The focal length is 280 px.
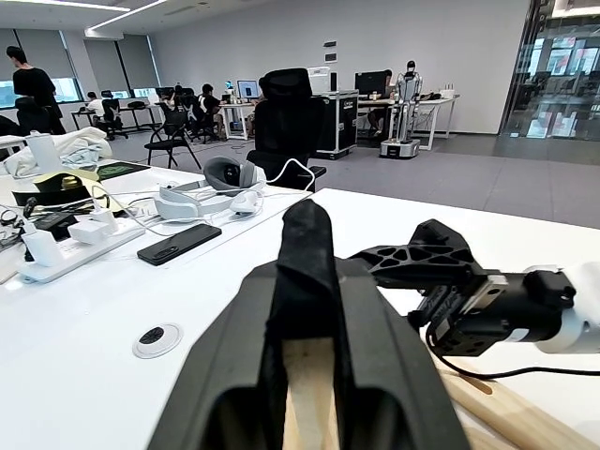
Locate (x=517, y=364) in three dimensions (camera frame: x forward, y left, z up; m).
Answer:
(0.307, -0.228, -0.127)

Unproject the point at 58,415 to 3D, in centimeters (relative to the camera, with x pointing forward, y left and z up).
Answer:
(28.5, 25.2, -17.2)

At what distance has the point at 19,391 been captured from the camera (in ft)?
1.02

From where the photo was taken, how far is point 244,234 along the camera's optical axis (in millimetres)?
623

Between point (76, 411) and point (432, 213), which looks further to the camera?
point (432, 213)

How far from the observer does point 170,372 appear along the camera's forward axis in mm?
323

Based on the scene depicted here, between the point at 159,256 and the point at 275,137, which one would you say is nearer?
the point at 159,256

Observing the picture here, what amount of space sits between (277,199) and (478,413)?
66.3cm

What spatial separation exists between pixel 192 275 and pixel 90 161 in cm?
125.9

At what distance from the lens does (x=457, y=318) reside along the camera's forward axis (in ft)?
0.57

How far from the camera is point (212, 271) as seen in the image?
0.50 metres

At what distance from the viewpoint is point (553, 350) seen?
0.626 ft

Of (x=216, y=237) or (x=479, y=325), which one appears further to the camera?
(x=216, y=237)

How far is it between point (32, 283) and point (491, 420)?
0.71m

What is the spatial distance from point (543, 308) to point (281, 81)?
1.75 meters

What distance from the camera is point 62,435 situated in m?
0.27

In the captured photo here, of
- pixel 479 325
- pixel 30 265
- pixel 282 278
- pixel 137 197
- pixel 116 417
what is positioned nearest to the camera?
pixel 282 278

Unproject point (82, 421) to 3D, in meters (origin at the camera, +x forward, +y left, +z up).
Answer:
(0.278, 0.222, -0.173)

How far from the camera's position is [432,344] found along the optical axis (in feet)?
0.65

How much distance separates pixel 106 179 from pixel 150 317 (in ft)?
3.19

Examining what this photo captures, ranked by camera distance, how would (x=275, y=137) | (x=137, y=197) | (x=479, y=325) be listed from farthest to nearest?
(x=275, y=137) → (x=137, y=197) → (x=479, y=325)

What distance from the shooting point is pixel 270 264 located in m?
0.09

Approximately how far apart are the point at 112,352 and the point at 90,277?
0.23m
